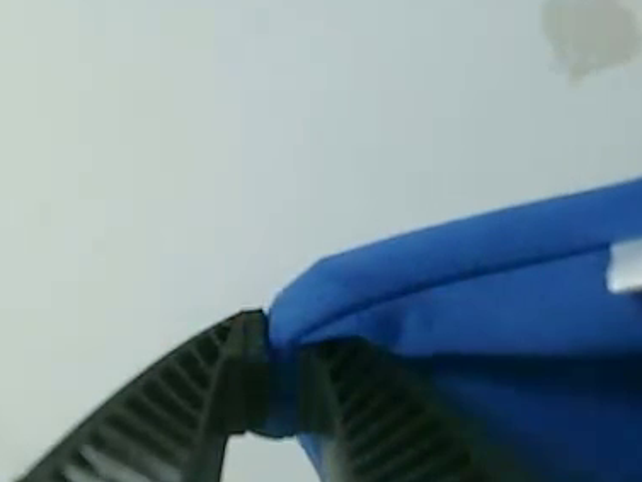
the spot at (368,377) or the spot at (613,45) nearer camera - the spot at (368,377)
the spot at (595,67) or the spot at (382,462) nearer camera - the spot at (382,462)
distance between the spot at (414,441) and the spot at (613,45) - 46.8cm
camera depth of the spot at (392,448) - 9.8cm
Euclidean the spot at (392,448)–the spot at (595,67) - 46.6cm
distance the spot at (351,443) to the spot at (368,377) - 1.6cm
